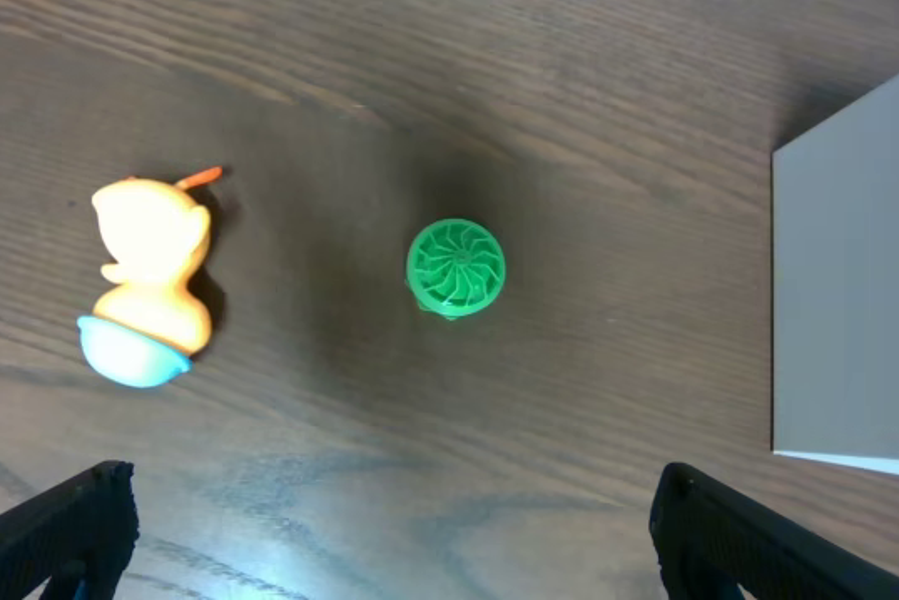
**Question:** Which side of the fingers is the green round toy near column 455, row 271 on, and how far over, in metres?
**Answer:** Right: 0.036 m

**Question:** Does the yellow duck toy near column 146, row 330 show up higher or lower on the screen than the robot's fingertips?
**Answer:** Higher

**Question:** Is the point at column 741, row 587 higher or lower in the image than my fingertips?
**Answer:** Lower

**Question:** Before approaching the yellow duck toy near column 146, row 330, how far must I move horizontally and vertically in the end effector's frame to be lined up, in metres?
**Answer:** Left: 0.110 m / down: 0.049 m

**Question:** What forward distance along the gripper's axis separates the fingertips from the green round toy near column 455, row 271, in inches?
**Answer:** 7.4 in

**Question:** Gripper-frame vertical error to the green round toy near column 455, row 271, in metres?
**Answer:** Down: 0.038 m

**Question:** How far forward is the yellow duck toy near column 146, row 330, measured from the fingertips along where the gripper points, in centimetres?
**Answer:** 14.6 cm

